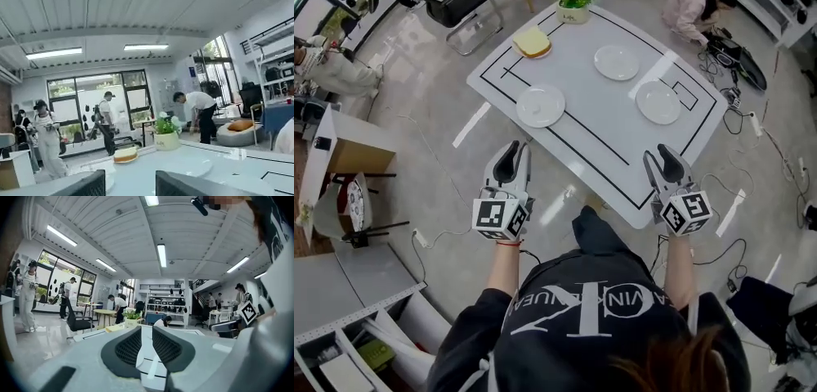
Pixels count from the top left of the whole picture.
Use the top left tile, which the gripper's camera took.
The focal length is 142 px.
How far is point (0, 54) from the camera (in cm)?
264.2
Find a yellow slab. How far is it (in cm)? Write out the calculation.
Location: (126, 154)
Opposite edges: (114, 158), (137, 153)
Apparent span = sqrt((137 - 114)^2 + (158 - 153)^2) = 24 px
Real span ≈ 9.9 cm
Depth = focal length * real span / apparent span = 142 * 9.9 / 24 = 58.6 cm
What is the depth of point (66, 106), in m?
4.327
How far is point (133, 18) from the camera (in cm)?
269.5
